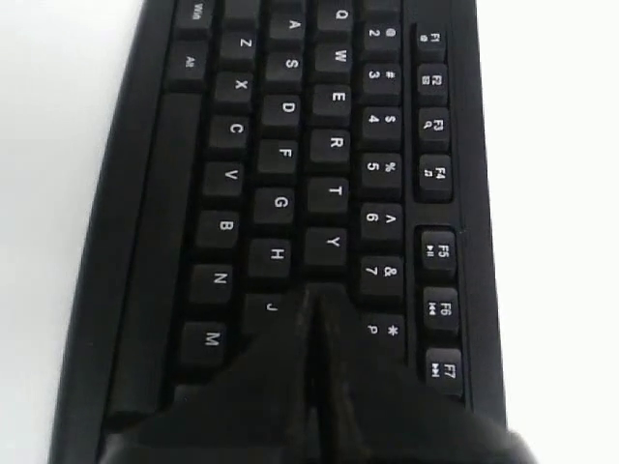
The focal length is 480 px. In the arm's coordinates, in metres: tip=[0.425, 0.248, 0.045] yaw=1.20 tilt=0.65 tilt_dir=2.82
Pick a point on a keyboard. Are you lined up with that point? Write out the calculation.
Keyboard: pixel (295, 145)
Spot straight below the gripper: (314, 348)
Error right in the image ≈ -0.008 m
Error up in the image ≈ 0.071 m
Image right, in the arm's axes = (cos(yaw), sin(yaw)) = (cos(1.20), sin(1.20)) = (0.362, 0.932)
Image up, in the arm's axes = (-sin(yaw), cos(yaw)) = (-0.932, 0.362)
Move = error right × image right + error up × image up = -0.008 × (0.362, 0.932) + 0.071 × (-0.932, 0.362) = (-0.069, 0.018) m
Goal = tip + move = (0.425, 0.248) + (-0.069, 0.018) = (0.356, 0.266) m
Distance to move = √((-0.069)² + 0.018²) = 0.071 m
Lined up (within 0.02 m)? 0.071 ≥ 0.02, so no
